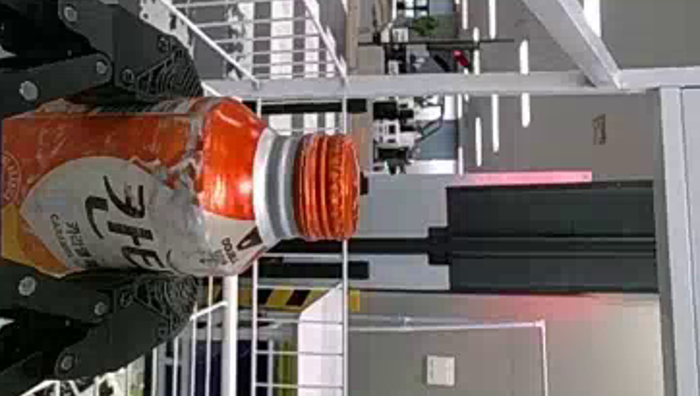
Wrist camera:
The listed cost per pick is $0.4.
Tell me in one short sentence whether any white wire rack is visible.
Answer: Yes, a white wire rack is visible.
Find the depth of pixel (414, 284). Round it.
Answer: That's 1.9 metres.
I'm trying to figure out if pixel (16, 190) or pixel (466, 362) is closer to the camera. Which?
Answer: The closer one is pixel (16, 190).
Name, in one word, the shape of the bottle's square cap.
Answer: Round
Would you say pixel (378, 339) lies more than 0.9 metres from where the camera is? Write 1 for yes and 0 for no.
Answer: 1
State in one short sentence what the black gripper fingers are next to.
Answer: The black gripper fingers are on either side of a bottle.
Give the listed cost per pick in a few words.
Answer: $0.4 per pick
